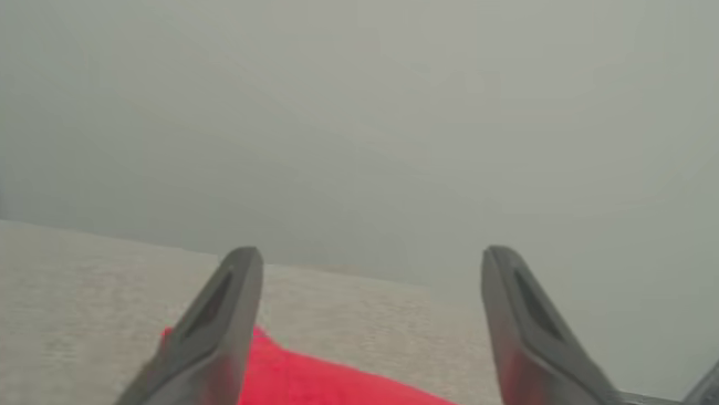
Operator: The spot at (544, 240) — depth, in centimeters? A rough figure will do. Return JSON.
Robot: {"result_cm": 64}
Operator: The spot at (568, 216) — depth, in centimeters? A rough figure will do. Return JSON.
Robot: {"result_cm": 62}
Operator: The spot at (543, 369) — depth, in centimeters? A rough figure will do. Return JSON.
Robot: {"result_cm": 8}
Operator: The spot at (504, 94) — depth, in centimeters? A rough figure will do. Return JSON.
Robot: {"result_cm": 54}
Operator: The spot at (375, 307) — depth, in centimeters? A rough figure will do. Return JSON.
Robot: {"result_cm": 32}
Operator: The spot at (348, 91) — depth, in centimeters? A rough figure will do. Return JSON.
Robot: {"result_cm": 53}
